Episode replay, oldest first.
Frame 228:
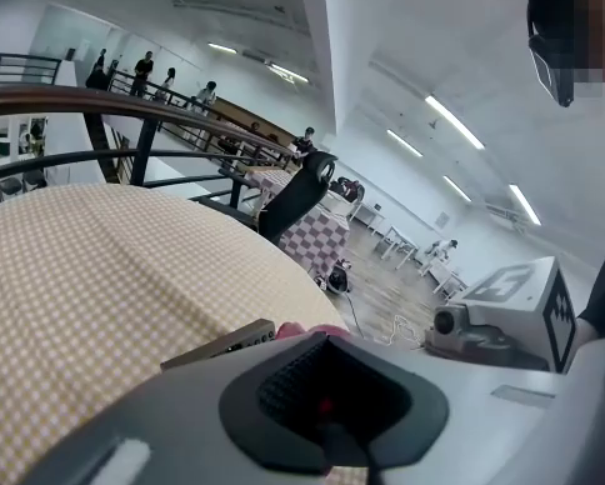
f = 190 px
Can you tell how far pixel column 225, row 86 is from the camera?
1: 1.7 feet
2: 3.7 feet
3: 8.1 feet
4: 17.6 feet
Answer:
4
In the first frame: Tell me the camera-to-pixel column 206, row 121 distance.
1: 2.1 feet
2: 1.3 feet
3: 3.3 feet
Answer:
3
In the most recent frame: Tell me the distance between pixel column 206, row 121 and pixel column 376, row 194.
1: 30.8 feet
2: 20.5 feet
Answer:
2
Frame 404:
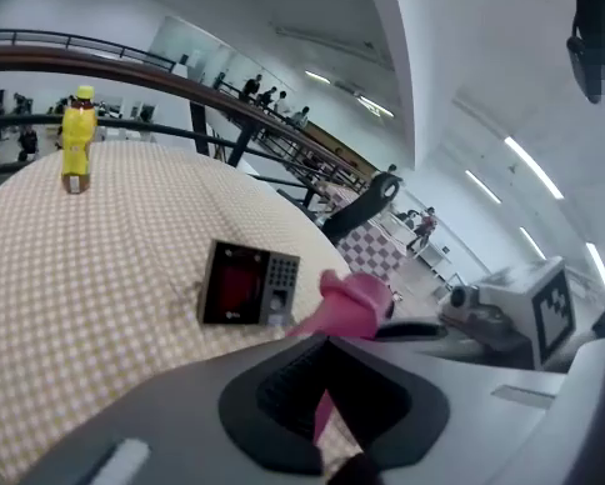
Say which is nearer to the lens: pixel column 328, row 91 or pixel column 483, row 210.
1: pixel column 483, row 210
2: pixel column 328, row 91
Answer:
1
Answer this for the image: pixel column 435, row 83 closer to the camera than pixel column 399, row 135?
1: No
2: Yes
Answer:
2
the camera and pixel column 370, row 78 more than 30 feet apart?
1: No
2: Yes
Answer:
1
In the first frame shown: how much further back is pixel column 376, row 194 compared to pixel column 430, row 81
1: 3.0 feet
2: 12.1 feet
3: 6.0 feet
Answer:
2
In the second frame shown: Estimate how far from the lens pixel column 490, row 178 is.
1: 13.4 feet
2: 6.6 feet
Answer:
1
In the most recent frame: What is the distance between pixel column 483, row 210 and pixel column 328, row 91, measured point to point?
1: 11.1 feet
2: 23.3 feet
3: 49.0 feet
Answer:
2
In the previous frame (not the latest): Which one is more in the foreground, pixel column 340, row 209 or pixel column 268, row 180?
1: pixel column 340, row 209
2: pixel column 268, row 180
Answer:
2
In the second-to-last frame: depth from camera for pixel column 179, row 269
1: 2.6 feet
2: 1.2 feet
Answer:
2
